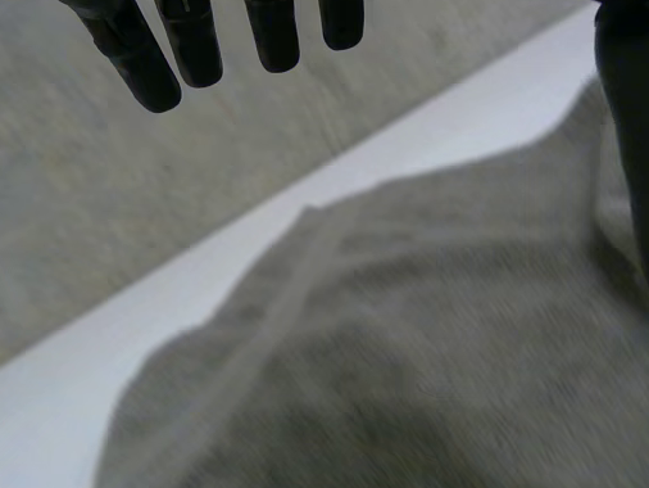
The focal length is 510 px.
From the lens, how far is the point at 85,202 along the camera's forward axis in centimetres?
59.1

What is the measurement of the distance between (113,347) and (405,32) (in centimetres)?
54.2

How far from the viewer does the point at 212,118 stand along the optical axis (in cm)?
62.1

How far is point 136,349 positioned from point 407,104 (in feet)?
1.584

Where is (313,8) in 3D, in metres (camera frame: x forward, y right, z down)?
(0.633, -0.014, -0.300)

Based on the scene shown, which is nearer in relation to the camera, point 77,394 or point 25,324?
point 77,394

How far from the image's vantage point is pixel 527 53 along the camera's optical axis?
0.714 meters

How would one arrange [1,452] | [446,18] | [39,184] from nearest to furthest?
[1,452] → [39,184] → [446,18]

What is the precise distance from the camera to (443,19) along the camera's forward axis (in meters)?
0.708

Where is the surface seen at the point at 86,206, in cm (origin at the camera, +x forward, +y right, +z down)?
(59.2, -27.3, -4.4)

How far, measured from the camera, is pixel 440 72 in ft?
2.384

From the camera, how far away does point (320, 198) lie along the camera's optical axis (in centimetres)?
59.4

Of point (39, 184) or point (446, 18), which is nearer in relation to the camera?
point (39, 184)

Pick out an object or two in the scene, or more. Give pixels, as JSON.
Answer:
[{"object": "towel", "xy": [431, 355]}]

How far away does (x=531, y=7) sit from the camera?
2.499 feet

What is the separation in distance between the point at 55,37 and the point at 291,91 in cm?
26.6

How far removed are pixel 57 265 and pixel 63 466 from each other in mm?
288

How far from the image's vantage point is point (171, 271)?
0.609 meters
